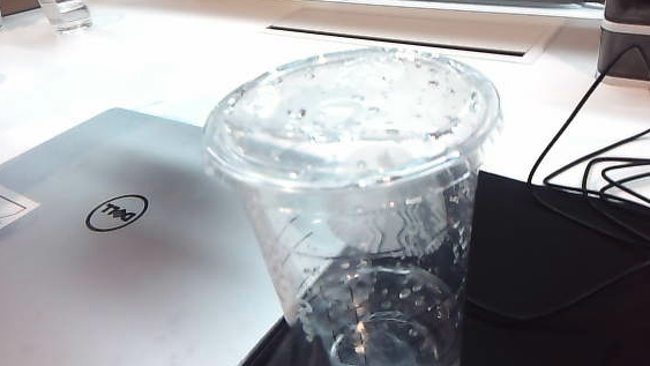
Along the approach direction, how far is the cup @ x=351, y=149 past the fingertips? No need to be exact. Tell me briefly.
I'd say 6 centimetres.

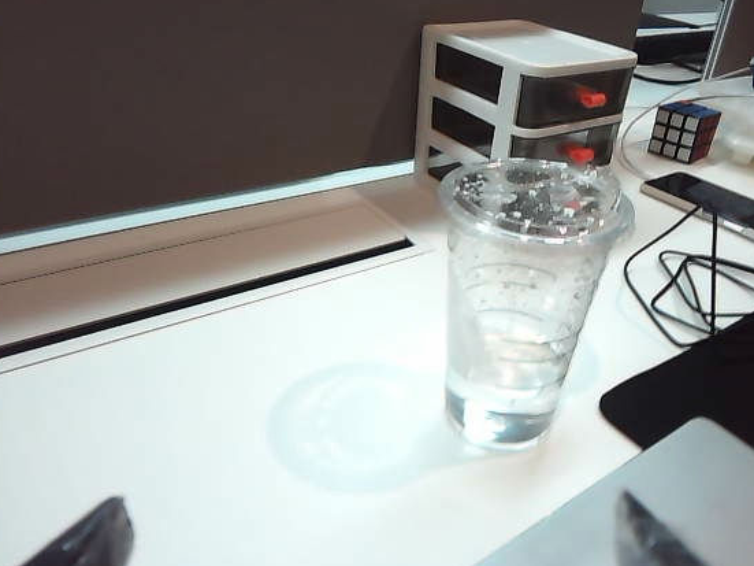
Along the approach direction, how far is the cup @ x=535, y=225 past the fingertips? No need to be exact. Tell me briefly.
I'd say 19 centimetres.

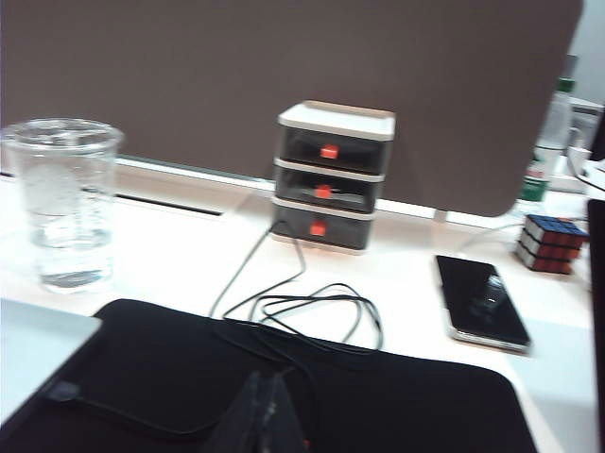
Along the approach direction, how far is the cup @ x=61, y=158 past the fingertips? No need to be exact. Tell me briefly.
I'd say 25 centimetres.

